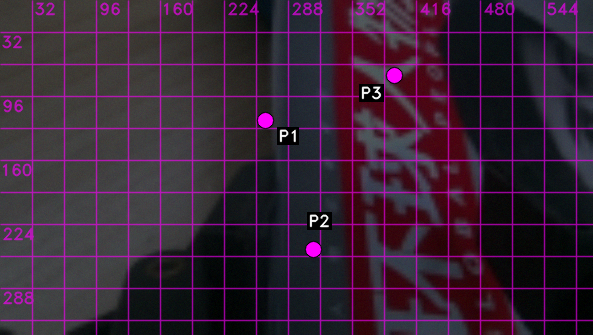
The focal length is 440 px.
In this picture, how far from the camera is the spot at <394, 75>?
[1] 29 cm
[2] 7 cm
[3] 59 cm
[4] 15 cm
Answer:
[4]
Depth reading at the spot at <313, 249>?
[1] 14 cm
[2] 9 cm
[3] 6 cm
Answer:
[2]
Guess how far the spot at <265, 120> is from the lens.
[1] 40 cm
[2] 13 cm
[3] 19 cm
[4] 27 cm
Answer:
[3]
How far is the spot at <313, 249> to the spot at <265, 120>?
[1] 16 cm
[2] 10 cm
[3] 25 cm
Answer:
[2]
